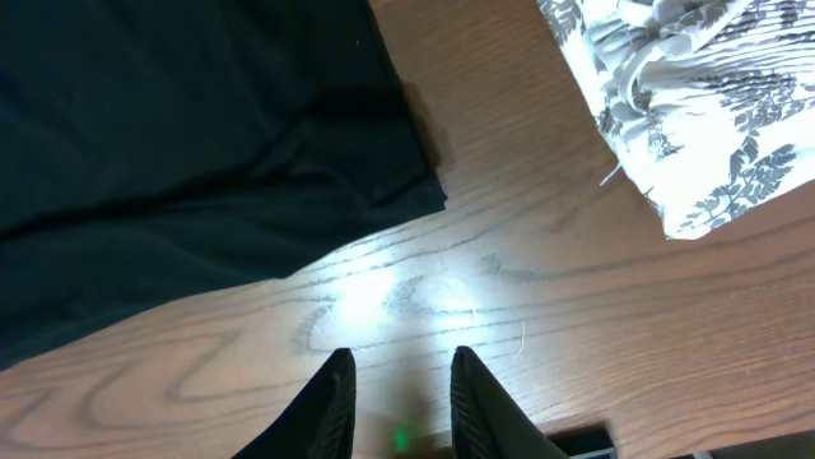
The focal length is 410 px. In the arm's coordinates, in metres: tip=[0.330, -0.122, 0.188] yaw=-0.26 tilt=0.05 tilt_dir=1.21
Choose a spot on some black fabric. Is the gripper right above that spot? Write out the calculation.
Black fabric: at (213, 153)
Spot straight below the gripper: (404, 171)
Gap right in the image ≈ -0.129 m
Gap up in the image ≈ 0.011 m
Image right, in the arm's axes = (cos(yaw), sin(yaw)) = (cos(-0.26), sin(-0.26)) = (0.966, -0.257)
Image up, in the arm's axes = (-sin(yaw), cos(yaw)) = (0.257, 0.966)
Move = gap right × image right + gap up × image up = -0.129 × (0.966, -0.257) + 0.011 × (0.257, 0.966) = (-0.122, 0.044) m
Target = tip + move = (0.330, -0.122) + (-0.122, 0.044) = (0.208, -0.078) m
Length of the move = √((-0.122)² + 0.044²) = 0.130 m
Lined up (within 0.02 m)? 0.130 ≥ 0.02, so no
